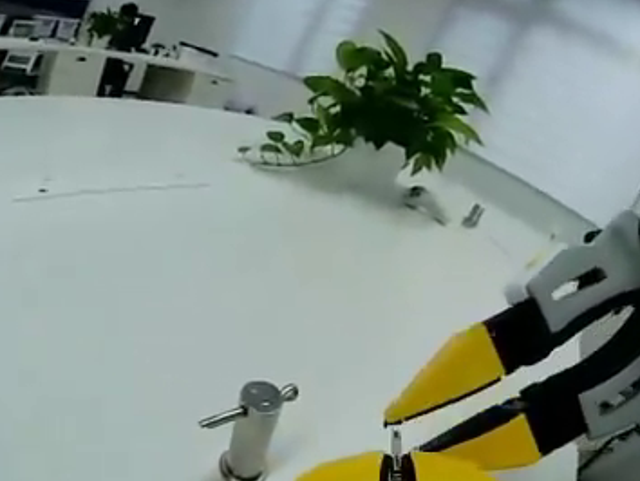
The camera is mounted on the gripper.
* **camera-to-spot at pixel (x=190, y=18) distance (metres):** 4.13
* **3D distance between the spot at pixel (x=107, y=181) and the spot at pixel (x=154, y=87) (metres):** 3.33
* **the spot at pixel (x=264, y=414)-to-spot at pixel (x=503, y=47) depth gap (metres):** 1.99
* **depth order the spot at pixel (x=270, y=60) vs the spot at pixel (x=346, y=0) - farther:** spot at pixel (x=270, y=60)
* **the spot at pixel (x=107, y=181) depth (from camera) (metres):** 0.44
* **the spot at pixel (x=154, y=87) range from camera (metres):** 3.18
